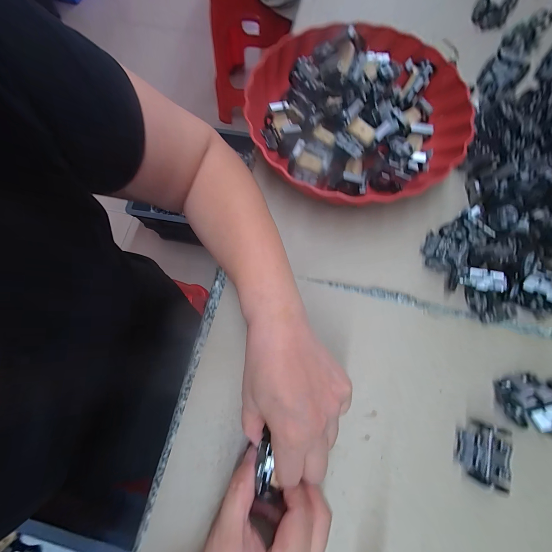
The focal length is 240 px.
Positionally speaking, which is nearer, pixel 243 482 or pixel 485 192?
pixel 243 482

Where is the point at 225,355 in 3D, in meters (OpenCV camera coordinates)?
(-0.051, 0.081, 0.249)

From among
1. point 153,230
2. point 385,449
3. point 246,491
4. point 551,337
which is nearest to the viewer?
point 246,491

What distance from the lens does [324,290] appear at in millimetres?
266

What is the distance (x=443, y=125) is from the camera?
0.952ft

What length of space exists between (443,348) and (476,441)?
82mm

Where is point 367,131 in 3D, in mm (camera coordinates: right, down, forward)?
(97, -152, 259)

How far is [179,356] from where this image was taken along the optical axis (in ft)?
1.239

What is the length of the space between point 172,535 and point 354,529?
15.7 centimetres

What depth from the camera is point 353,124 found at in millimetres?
245

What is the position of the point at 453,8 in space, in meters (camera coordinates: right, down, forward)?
(0.377, -0.569, 0.520)

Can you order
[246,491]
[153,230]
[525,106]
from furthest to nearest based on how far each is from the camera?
[153,230] → [525,106] → [246,491]

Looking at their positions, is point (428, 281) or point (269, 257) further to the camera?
point (428, 281)

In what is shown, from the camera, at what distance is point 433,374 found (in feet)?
0.798

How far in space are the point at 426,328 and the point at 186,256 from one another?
1007mm

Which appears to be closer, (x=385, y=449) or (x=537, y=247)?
(x=385, y=449)

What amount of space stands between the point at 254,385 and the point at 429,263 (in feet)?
0.726

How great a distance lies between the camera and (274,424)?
0.525ft

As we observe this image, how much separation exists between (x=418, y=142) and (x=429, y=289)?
0.559 feet

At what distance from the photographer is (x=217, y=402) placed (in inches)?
9.41

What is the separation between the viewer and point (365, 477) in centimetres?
21.9

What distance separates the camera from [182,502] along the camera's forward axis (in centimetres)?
21.5

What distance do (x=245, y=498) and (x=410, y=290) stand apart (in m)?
0.239
